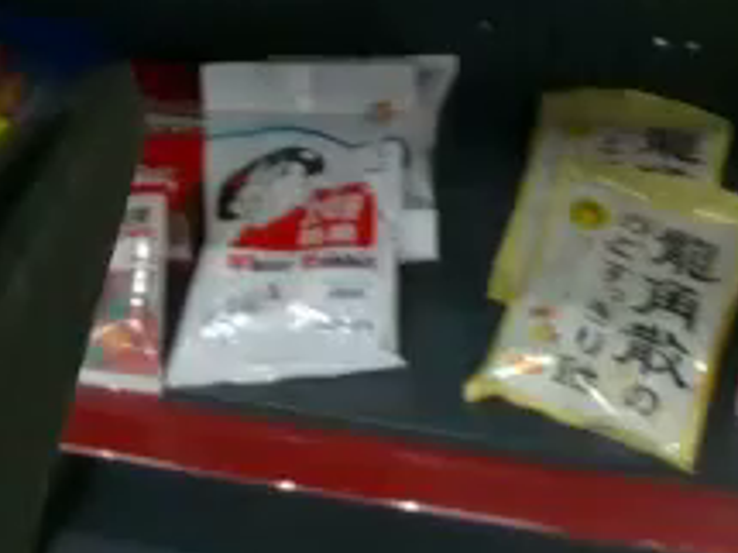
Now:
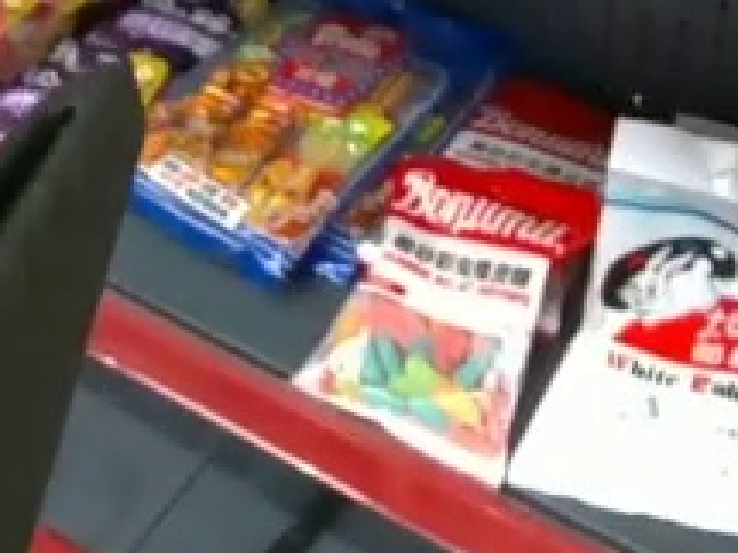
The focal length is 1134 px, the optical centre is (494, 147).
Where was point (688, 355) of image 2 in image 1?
[295, 242]
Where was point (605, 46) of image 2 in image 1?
[192, 12]
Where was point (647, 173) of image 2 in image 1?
[237, 106]
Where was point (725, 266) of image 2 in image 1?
[315, 164]
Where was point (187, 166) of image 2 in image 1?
out of view
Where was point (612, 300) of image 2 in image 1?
[225, 214]
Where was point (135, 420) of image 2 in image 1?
out of view
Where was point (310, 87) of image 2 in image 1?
out of view
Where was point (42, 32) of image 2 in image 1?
out of view
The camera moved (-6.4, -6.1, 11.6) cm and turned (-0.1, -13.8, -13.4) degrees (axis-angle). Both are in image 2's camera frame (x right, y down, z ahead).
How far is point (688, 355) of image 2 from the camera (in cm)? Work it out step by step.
Match in image 1: (295, 242)
Lens distortion: small
Corrected for the turn = (295, 242) rotated by (0.1, 13.8, 13.4) degrees = (552, 222)
Shift in x = 552 - 688 = -136 px
Pixels from centre = 552 - 494 = 58 px
Depth = (focal length * move right - pixels from centre * move ahead) / shift = (1134 * (-6.4) - 58 * 11.6) / (-136) = (-7257.6 - 672.8) / (-136) = -7930.4 / (-136) = 58.3 cm
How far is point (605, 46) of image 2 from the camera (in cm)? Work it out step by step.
Match in image 1: (192, 12)
Lens distortion: small
Corrected for the turn = (192, 12) rotated by (0.1, 13.8, 13.4) degrees = (508, -19)
Shift in x = 508 - 605 = -97 px
Pixels from centre = 508 - 494 = 14 px
Depth = (focal length * move right - pixels from centre * move ahead) / shift = (1134 * (-6.4) - 14 * 11.6) / (-97) = (-7257.6 - 162.4) / (-97) = -7420 / (-97) = 76.5 cm
